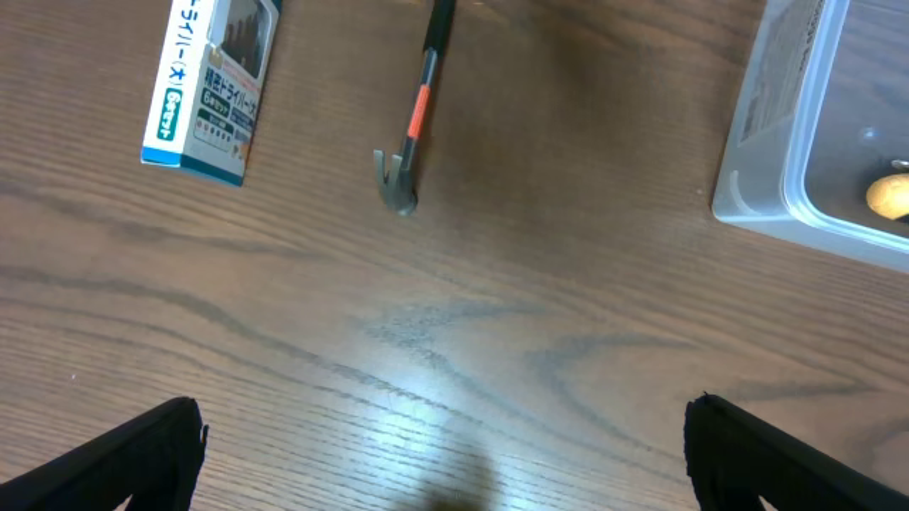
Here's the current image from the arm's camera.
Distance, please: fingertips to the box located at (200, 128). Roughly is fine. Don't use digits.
two hundred thirty-three millimetres

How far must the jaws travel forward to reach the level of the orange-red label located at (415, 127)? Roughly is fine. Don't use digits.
two hundred thirteen millimetres

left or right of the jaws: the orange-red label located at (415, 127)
left

